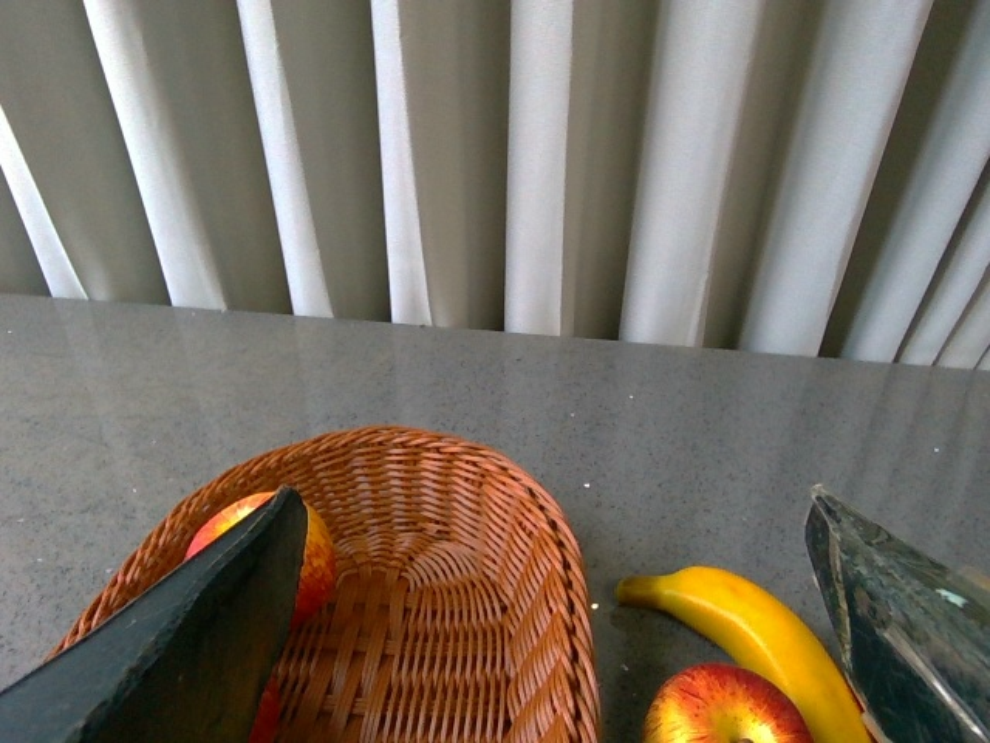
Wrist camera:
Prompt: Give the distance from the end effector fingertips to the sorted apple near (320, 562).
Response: 25.1 cm

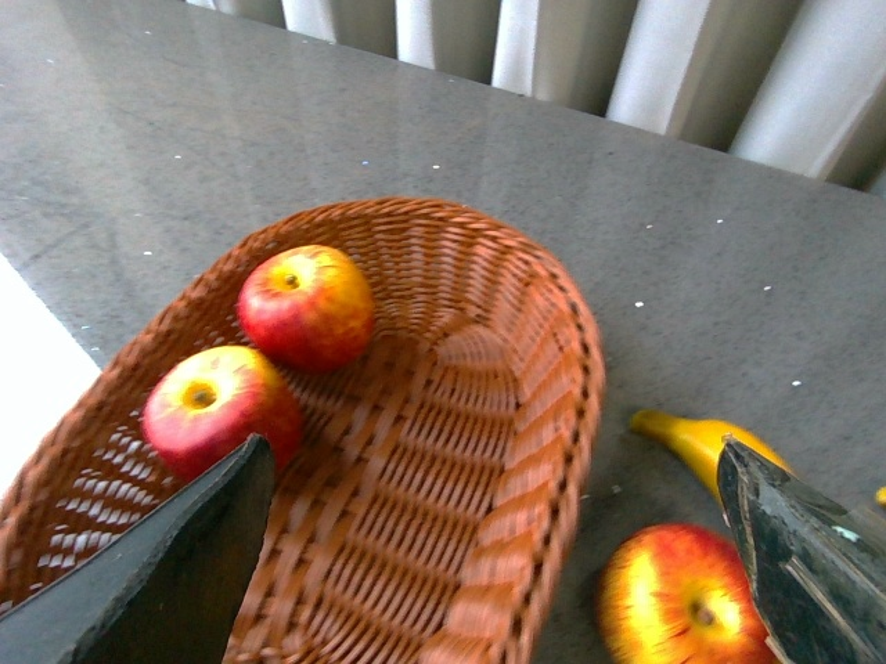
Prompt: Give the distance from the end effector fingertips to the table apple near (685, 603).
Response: 17.1 cm

